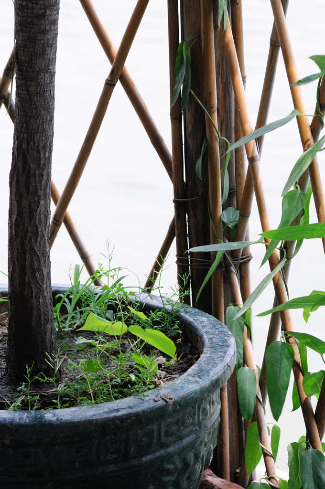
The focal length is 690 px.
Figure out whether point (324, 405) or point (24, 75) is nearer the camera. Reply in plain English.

That's point (24, 75).

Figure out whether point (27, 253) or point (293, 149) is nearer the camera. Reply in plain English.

That's point (27, 253).

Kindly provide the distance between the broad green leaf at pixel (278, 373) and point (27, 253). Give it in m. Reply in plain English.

Estimated: 0.52 m.

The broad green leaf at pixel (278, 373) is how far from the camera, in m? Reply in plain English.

Roughly 1.32 m from the viewpoint.

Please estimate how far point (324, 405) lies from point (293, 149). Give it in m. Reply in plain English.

About 0.85 m, straight-line.

